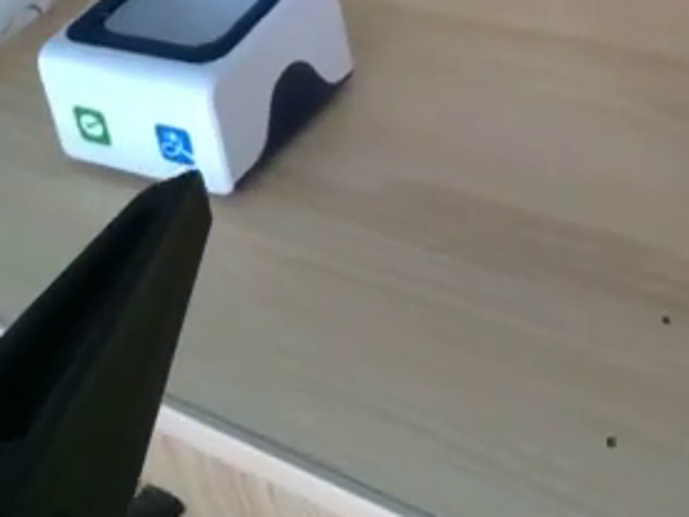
Question: How far into the scene is the surface at <383, 93>, counting from the camera?
Answer: 40.1 cm.

Question: Q: distance between the white barcode scanner at <198, 61> and the surface at <58, 38>?
Answer: 7.3 cm.

Question: which is nearer, the surface at <405, 128> or the surface at <430, 455>
Answer: The surface at <430, 455>.

Question: How far does the white barcode scanner at <198, 61> lie from the point of view of this shot?
Answer: 32.8 cm.

Question: Give the depth of the surface at <58, 38> relative to the camera.
Answer: 36.3 cm.

Question: What depth does the camera see the surface at <300, 191> at?
Answer: 35.3 cm.

Question: For my depth test, please say which of the surface at <630, 398> and the surface at <255, 28> is the farther object.
Answer: The surface at <255, 28>.

Question: What's the 3D distance the surface at <300, 191> to the surface at <630, 398>?
Answer: 16.5 cm.

